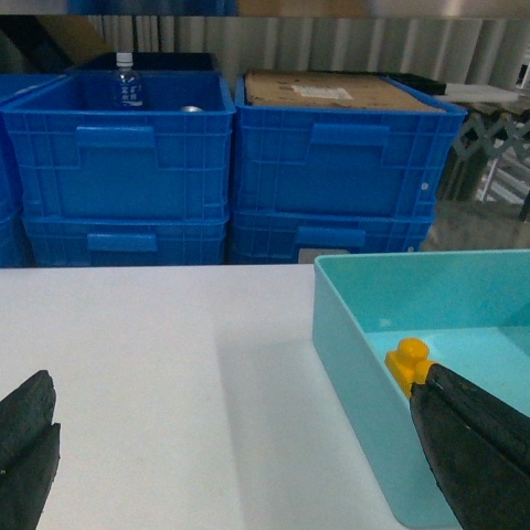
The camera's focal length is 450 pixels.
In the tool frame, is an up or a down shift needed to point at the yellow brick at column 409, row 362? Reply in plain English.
In the gripper's own frame, the vertical direction toward the yellow brick at column 409, row 362 is down.
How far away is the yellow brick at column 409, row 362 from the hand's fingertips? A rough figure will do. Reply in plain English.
The Euclidean distance from the gripper fingertips to the yellow brick at column 409, row 362 is 35 centimetres.
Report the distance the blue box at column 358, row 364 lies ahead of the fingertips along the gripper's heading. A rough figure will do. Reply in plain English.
Along the gripper's pointing direction, the blue box at column 358, row 364 lies ahead of the fingertips by 20 centimetres.
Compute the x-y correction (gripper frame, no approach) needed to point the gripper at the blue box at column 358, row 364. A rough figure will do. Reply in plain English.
The in-plane displacement from the gripper axis to the blue box at column 358, row 364 amounts to 12 centimetres right and 17 centimetres down.
